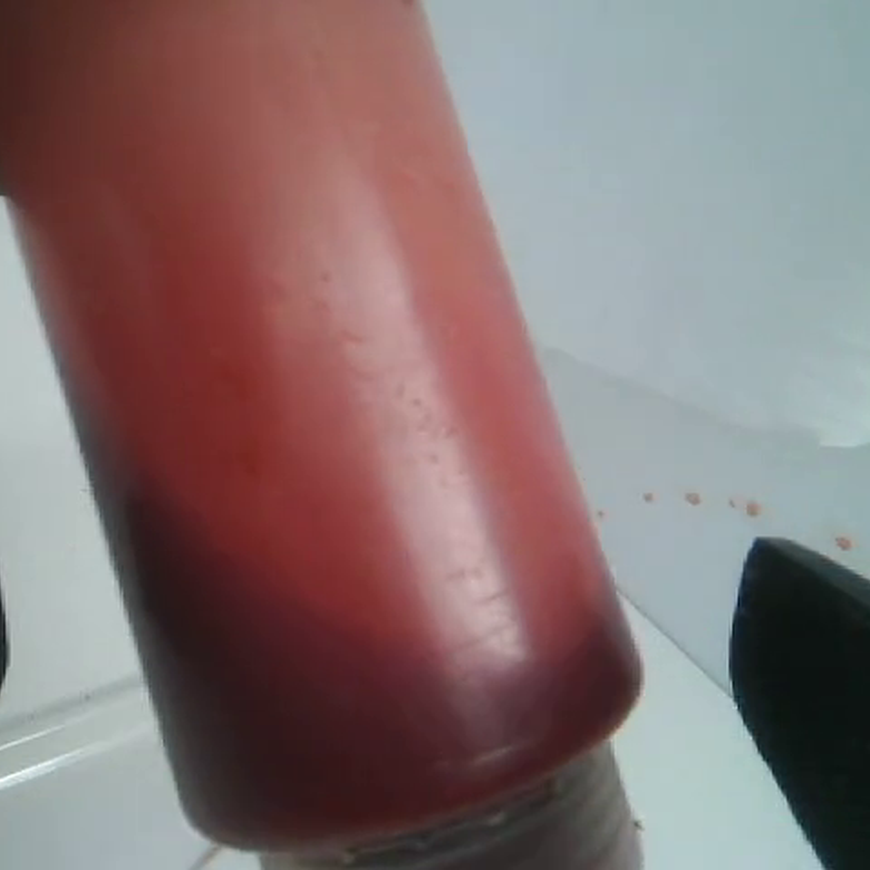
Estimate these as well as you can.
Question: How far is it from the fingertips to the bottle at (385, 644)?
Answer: Approx. 1.4 in.

